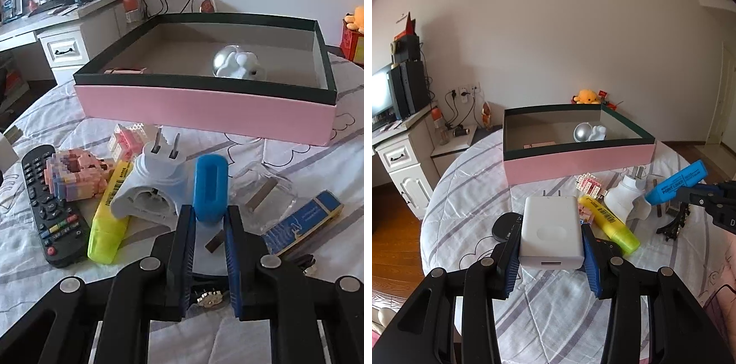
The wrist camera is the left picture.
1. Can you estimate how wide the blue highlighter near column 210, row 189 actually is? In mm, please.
15
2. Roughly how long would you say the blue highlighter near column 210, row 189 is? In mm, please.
33
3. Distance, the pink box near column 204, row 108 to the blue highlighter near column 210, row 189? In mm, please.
138
